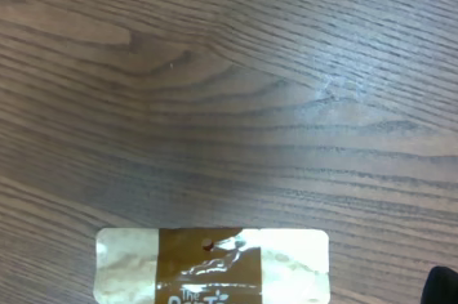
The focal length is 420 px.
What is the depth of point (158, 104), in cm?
27.4
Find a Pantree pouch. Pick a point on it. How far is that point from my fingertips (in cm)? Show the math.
Where the fingertips would meet: at (188, 290), depth ~ 9.5 cm
Pantree pouch: at (212, 294), depth ~ 27.2 cm
Ahead = object depth - fingertip depth = 27.2 - 9.5 = 17.7 cm
Right of the fingertips ~ 1.3 cm
Down from the fingertips ~ 6.5 cm
Straight-line distance = sqrt(ahead**2 + right**2 + down**2) = sqrt(17.7**2 + 1.3**2 + 6.5**2) = 18.9 cm
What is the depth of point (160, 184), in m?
0.284
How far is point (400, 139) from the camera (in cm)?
26.3
